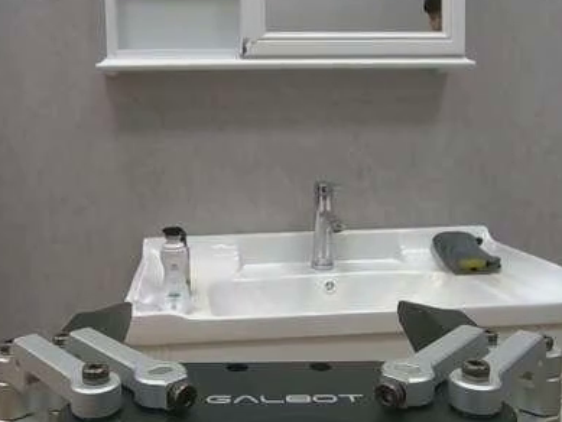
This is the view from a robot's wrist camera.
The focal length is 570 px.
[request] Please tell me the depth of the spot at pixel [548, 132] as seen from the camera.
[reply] Approximately 139 cm.
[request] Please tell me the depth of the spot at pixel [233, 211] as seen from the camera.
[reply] Approximately 129 cm.
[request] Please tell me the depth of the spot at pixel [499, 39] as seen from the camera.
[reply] Approximately 134 cm.
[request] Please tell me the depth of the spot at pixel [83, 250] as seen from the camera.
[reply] Approximately 124 cm.
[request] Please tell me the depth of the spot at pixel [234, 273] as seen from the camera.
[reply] Approximately 122 cm.
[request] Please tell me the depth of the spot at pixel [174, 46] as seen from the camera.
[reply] Approximately 120 cm.
